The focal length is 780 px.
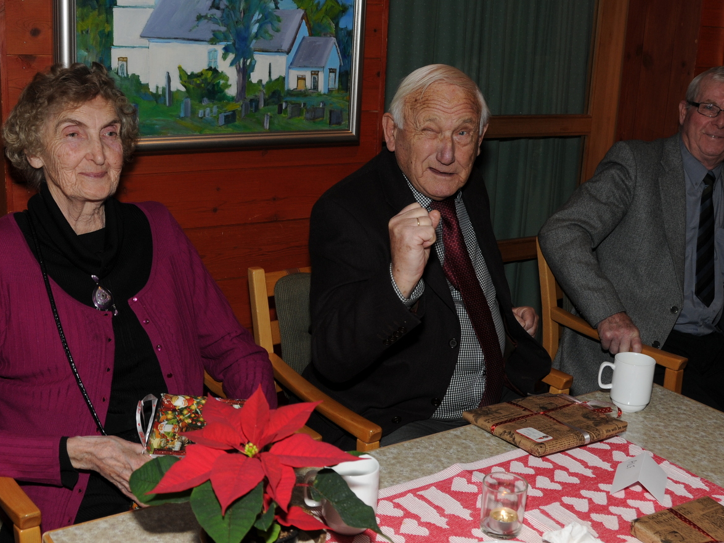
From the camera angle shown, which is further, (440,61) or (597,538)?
(440,61)

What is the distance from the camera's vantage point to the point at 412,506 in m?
1.27

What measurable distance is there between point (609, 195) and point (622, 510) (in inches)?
60.0

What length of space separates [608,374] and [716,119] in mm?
978

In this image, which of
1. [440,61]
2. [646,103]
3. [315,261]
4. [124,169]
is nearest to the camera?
[315,261]

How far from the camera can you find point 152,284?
184cm

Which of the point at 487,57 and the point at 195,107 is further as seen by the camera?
the point at 487,57

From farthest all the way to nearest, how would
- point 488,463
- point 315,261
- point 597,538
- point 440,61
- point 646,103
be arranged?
point 646,103, point 440,61, point 315,261, point 488,463, point 597,538

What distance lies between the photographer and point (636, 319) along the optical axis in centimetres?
260

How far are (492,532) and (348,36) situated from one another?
1908mm

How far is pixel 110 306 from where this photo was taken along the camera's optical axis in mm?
1762

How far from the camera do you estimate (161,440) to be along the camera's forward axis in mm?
1384

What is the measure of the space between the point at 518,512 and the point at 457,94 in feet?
3.83

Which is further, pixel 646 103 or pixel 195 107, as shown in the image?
pixel 646 103

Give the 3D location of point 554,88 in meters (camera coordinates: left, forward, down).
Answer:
(-0.84, 3.32, -0.80)

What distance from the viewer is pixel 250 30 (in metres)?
2.45

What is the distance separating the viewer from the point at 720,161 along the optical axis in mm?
2725

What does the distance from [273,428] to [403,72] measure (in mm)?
2148

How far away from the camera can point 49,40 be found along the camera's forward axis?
2168 mm

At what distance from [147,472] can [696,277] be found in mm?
2256

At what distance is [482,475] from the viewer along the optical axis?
1376mm

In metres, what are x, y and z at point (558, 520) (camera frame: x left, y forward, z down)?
(-0.32, 1.25, 0.40)

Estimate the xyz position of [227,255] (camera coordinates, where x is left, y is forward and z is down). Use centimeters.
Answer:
(45, 266, -5)
